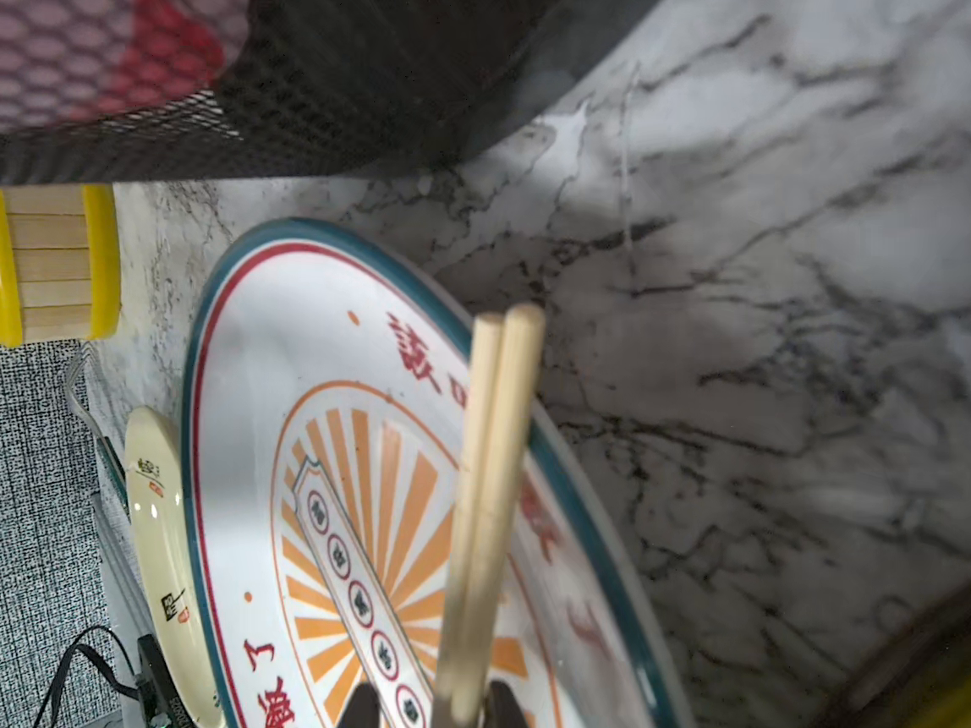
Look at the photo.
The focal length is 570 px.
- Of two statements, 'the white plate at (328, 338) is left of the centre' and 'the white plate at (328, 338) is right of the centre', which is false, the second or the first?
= the second
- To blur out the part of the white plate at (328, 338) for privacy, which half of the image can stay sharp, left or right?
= right
